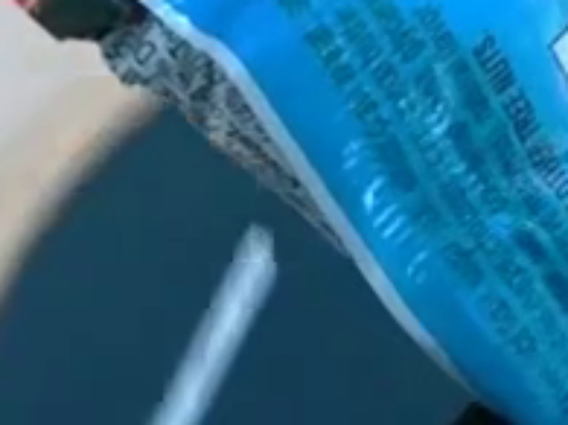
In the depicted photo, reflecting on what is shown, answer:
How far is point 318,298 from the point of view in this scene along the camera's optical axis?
347 millimetres

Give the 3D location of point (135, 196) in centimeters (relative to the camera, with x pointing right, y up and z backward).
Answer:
(-4.7, 0.5, -33.2)

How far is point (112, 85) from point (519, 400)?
0.888ft

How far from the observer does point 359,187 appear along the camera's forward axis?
0.250 feet

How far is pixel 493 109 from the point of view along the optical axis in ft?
0.25

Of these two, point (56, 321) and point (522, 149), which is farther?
point (56, 321)

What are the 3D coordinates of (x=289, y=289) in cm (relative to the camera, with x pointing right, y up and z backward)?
(0.4, -2.8, -34.5)

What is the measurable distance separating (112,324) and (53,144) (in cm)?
6.1

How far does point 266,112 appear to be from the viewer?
0.244 ft

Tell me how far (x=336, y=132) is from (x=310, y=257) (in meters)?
0.27

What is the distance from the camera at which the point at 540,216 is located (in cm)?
7.8

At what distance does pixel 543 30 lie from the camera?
7.9 cm

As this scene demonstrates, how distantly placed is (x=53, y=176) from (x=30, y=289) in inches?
1.46

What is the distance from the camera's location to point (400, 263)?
0.08 metres

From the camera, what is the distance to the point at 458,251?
3.03 inches

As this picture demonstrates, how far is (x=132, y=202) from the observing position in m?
0.33

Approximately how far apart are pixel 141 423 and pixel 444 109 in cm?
27.3

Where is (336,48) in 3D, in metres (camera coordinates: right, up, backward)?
(0.004, 0.013, -0.074)
